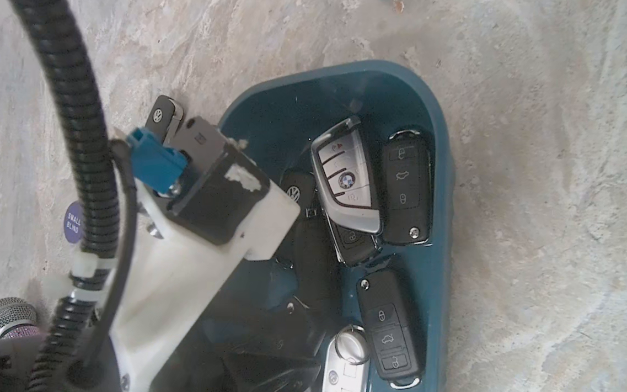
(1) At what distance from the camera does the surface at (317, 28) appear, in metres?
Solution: 0.315 metres or so.
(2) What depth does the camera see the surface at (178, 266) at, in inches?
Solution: Close to 5.2 inches.
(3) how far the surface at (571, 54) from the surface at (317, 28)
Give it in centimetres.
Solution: approx 18.9 centimetres
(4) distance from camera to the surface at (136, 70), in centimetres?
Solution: Close to 47.0 centimetres.
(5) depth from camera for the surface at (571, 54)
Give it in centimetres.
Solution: The depth is 20.0 centimetres.
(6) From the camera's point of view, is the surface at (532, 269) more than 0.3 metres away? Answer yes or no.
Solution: No
